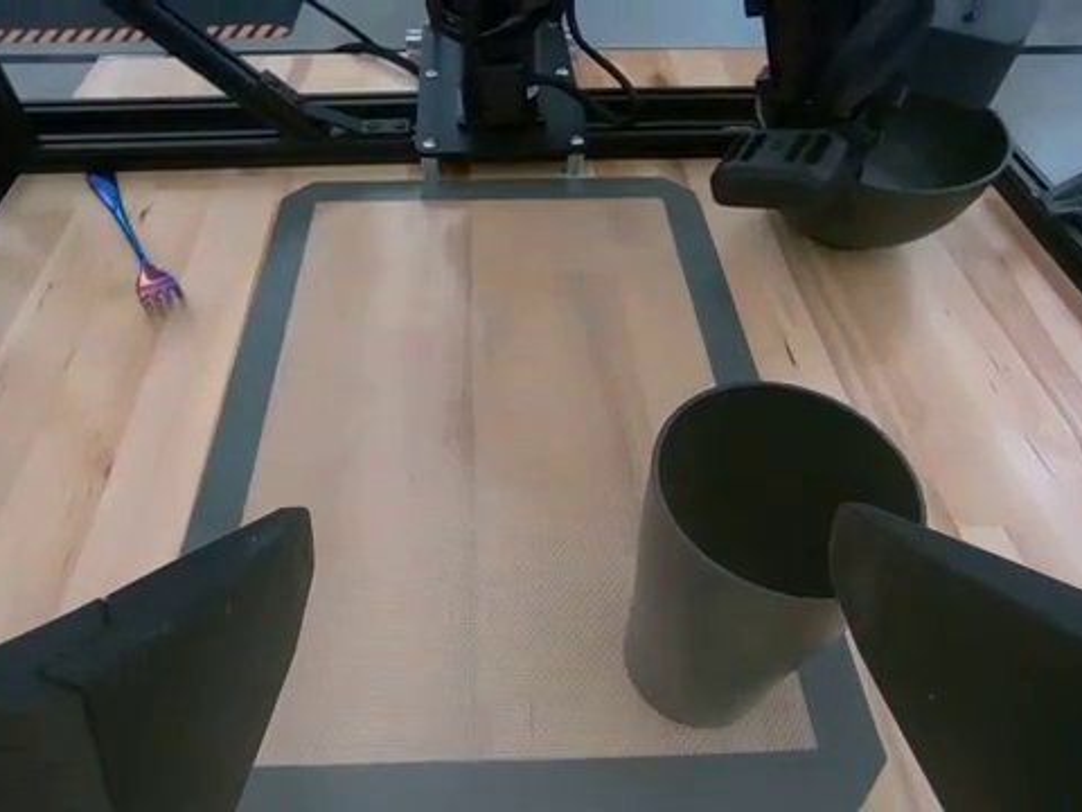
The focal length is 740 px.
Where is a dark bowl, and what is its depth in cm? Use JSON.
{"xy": [943, 149], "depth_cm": 48.4}
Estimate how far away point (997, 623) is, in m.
0.076
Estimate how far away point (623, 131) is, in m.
0.546
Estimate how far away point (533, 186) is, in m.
0.527
